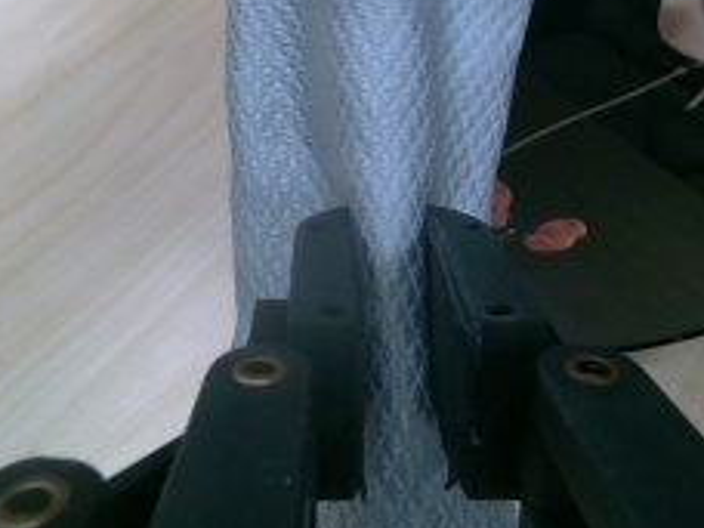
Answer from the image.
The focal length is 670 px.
* **depth at the cloth at pixel (381, 97):** 9.8 centimeters
* **estimated depth of the point at (152, 220):** 28.1 centimeters
* **3D dist the cloth at pixel (381, 97) to the point at (551, 372):** 4.8 centimeters
* **depth of the point at (563, 365):** 7.1 centimeters
* **range to the point at (588, 430):** 6.3 centimeters
* **depth order the point at (236, 415) vs the point at (214, 84) - farther:** the point at (214, 84)
* **the point at (214, 84) to the point at (563, 365) straight line:** 27.3 centimeters
